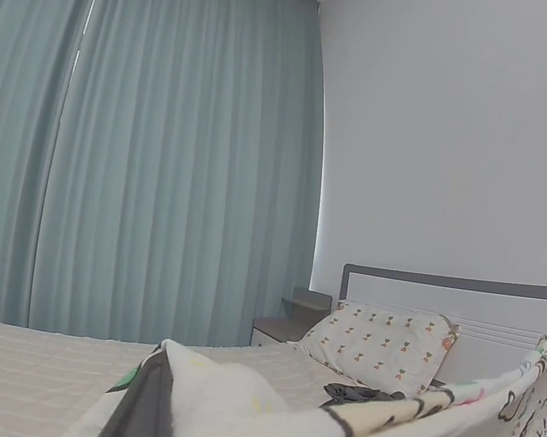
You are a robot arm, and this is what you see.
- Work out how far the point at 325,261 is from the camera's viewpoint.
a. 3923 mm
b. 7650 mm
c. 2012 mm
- c.
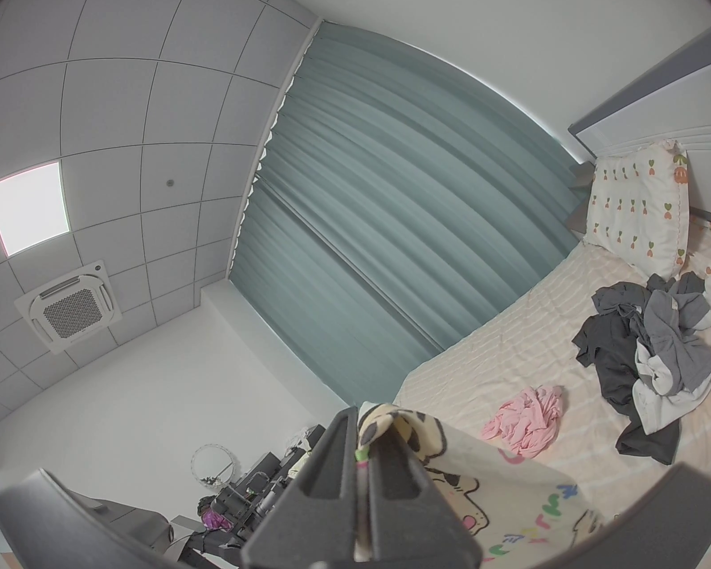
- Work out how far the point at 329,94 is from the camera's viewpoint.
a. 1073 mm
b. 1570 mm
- b.
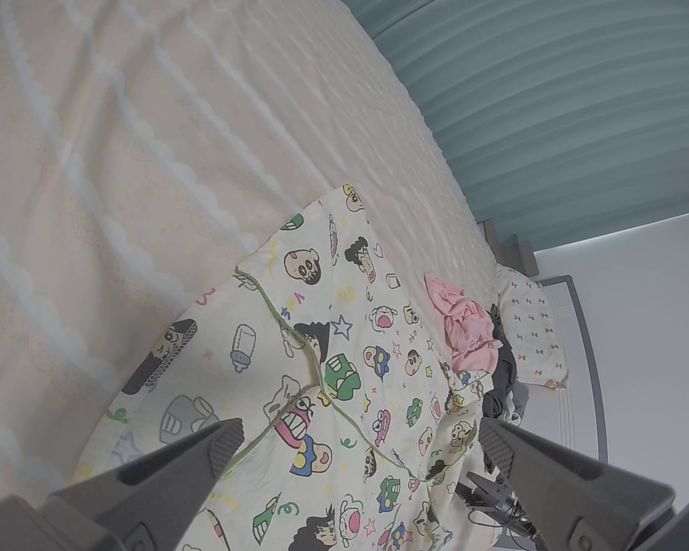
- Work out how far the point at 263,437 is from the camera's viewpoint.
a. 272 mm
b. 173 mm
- b.
